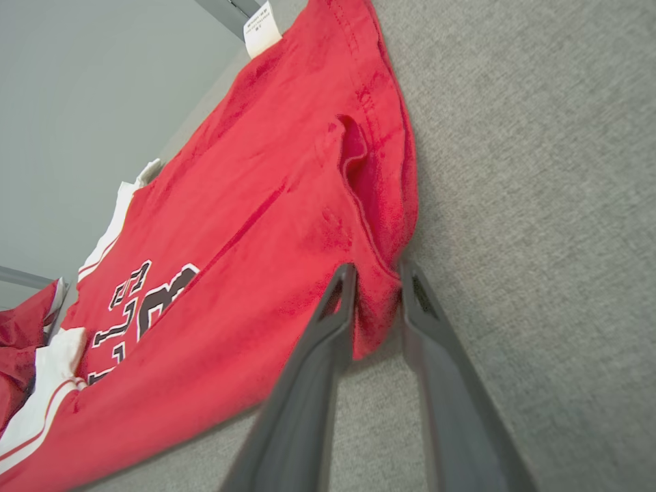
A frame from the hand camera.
Which is nearer to us in this shot, pixel column 540, row 320 or the garment at column 257, row 204?
Answer:
pixel column 540, row 320
Give me the depth of pixel column 376, row 92. Answer in centimetres.
Answer:
roughly 13.9 cm
Find the distance between pixel column 544, row 182 and the camera. Answer in centimetres.
Answer:
roughly 9.1 cm
what's the gap in depth from pixel column 503, row 237 to pixel column 71, row 26
Answer in centimetres.
Answer:
roughly 48.7 cm
Give the 3D distance separating the garment at column 257, row 204 and pixel column 544, row 182. Answer in centimetres.
Answer:
roughly 12.7 cm
